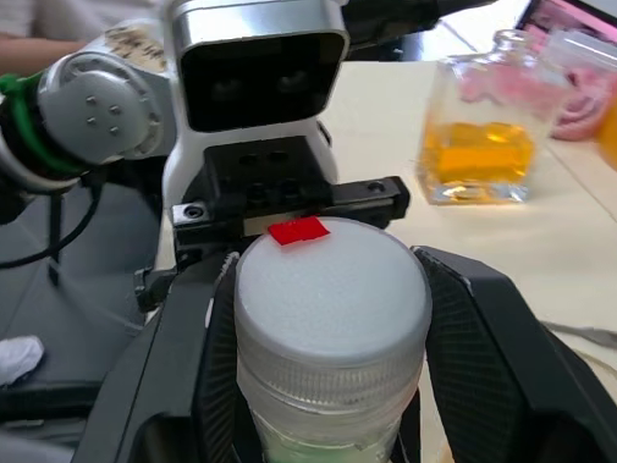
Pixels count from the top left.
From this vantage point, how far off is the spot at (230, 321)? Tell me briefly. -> From the viewpoint of this photo, the spot at (230, 321) is 85 millimeters away.
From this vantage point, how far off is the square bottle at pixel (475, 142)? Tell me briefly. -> From the viewpoint of this photo, the square bottle at pixel (475, 142) is 404 millimeters away.
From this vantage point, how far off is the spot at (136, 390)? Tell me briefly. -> From the viewpoint of this photo, the spot at (136, 390) is 59 millimeters away.
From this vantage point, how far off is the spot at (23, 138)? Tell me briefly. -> From the viewpoint of this photo, the spot at (23, 138) is 234 millimeters away.
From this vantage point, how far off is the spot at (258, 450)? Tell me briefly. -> From the viewpoint of this photo, the spot at (258, 450) is 107 millimeters away.
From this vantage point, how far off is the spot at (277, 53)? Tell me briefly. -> From the viewpoint of this photo, the spot at (277, 53) is 106 millimeters away.
